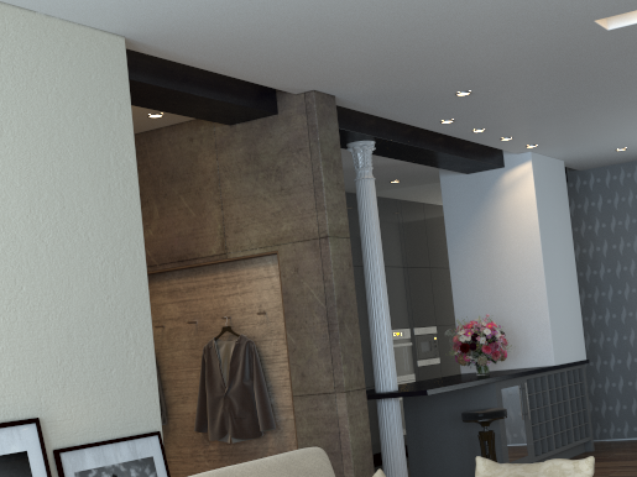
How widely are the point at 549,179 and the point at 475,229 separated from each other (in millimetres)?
896

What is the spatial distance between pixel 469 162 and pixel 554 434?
268 centimetres

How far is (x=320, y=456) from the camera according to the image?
13.2 feet

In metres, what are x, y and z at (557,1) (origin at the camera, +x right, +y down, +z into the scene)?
(1.26, -1.25, 5.79)

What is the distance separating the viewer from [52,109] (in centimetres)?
520

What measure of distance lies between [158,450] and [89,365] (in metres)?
0.59

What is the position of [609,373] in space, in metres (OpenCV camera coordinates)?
(3.18, 1.48, 11.82)

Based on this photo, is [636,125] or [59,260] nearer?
[59,260]

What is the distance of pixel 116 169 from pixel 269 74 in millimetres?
1547

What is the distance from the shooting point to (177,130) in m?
7.81

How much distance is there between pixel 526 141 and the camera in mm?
9902

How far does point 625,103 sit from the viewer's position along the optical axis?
8.61m

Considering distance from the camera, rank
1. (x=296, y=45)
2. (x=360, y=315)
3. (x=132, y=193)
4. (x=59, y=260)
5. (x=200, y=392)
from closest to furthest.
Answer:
(x=59, y=260) → (x=132, y=193) → (x=296, y=45) → (x=200, y=392) → (x=360, y=315)

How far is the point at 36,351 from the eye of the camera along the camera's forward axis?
4889mm

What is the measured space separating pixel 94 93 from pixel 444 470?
5235 mm

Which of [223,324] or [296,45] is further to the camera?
[223,324]

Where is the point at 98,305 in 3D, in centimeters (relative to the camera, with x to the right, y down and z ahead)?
(-104, 32, 525)

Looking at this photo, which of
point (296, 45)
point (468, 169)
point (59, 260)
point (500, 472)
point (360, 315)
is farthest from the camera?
point (360, 315)

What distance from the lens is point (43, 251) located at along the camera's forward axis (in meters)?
5.02

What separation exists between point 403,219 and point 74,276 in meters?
8.12

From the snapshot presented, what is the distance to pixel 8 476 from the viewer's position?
180 inches

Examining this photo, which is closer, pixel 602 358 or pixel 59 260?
pixel 59 260

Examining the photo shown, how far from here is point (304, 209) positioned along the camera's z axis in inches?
284
